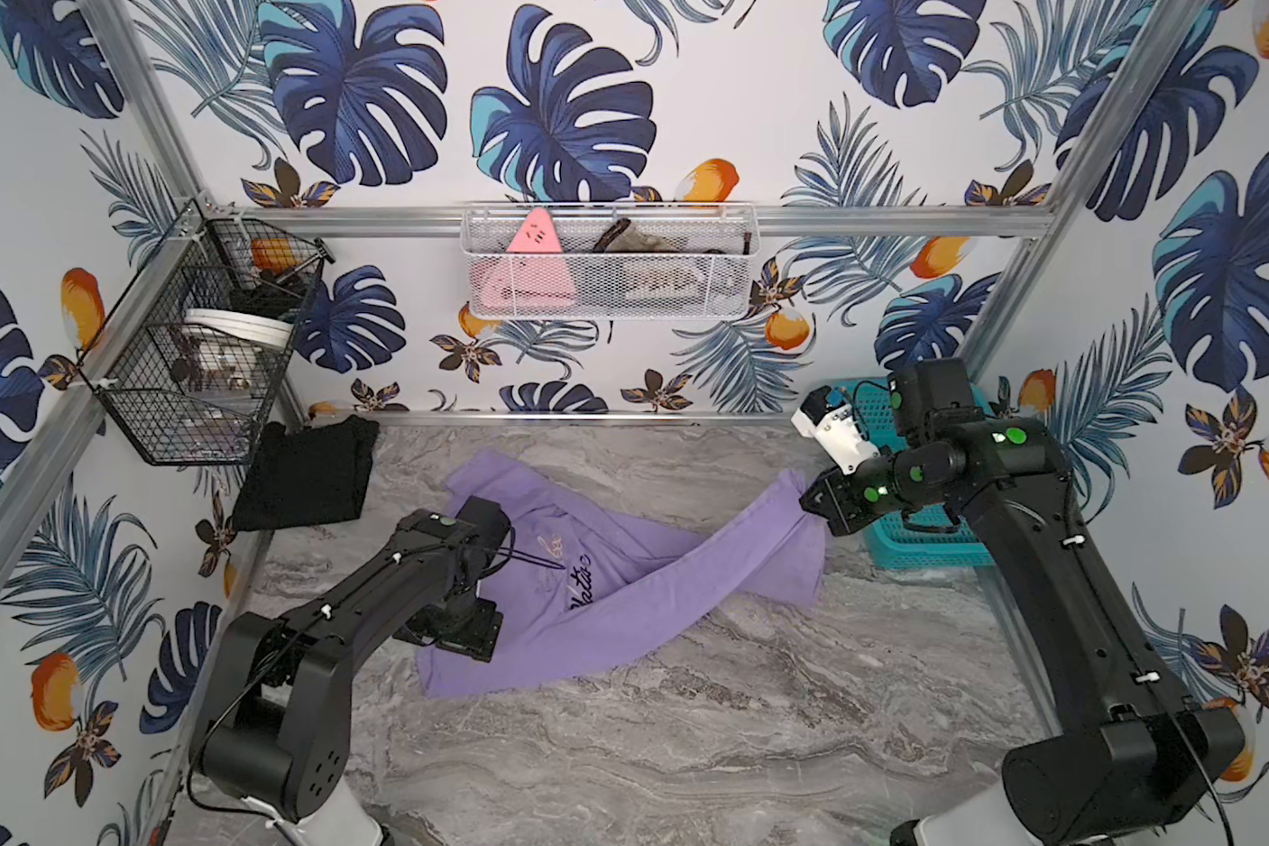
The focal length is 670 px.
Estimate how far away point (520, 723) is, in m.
0.891
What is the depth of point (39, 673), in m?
0.674
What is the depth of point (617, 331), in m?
1.141
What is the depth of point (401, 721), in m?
0.892
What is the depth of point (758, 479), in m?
1.161
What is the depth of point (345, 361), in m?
1.184
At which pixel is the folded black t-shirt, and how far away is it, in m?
(309, 474), 1.096 m
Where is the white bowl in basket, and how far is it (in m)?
(252, 331), 0.813 m
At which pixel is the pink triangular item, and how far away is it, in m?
(534, 274), 0.883 m
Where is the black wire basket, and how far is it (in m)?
(188, 369), 0.945 m
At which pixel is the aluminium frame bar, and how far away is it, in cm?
(625, 221), 91.6 cm
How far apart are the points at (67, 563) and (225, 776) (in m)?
0.413
